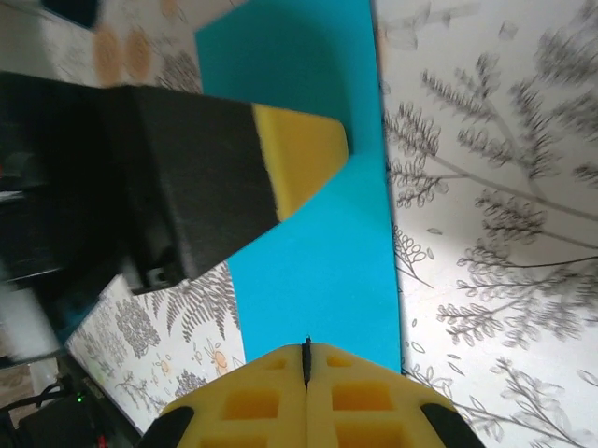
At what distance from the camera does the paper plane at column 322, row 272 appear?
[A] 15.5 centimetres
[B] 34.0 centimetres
A

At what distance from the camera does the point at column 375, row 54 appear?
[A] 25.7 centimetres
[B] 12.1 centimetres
B

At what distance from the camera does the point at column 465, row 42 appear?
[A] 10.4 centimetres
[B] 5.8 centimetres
A

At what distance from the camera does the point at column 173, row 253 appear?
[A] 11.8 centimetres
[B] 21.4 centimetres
A

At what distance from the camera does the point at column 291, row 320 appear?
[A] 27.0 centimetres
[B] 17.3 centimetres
B

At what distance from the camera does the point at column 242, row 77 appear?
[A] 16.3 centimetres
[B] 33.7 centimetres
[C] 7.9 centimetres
A

